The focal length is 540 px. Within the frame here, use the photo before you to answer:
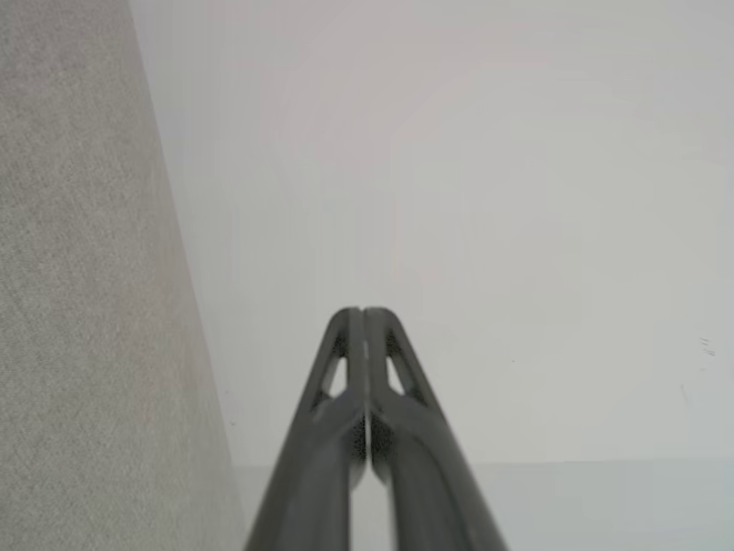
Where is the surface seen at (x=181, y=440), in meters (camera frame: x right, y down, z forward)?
(-0.130, 0.116, 0.383)

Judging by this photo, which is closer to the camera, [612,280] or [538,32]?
[538,32]

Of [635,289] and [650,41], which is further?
[635,289]

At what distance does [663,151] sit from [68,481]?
1.769 ft

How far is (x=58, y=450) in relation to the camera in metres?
0.234

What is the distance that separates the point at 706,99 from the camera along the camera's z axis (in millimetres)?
485

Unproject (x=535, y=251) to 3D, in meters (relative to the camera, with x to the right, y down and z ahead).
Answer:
(0.179, -0.026, 0.573)

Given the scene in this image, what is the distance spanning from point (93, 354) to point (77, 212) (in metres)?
0.070

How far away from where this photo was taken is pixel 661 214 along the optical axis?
542mm

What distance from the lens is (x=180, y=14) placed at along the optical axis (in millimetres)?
477

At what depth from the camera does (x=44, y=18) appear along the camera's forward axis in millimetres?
238

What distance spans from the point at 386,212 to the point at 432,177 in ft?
0.192

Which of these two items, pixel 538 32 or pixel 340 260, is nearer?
pixel 538 32

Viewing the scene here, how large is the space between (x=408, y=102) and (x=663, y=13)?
22.8 cm

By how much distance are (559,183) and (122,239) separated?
1.328ft

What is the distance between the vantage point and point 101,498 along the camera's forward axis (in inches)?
10.52

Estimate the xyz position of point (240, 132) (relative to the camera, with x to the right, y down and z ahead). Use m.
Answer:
(-0.121, -0.138, 0.524)

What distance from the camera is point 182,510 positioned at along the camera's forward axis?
378mm

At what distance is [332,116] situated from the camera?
51.2 cm

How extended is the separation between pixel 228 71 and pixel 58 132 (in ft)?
0.921

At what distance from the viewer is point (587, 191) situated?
21.10 inches
